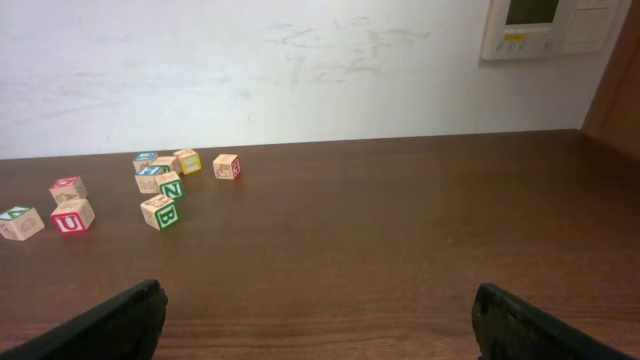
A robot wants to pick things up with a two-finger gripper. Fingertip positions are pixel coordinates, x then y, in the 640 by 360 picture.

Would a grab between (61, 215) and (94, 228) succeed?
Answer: Yes

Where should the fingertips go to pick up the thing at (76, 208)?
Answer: [[53, 226], [97, 217]]

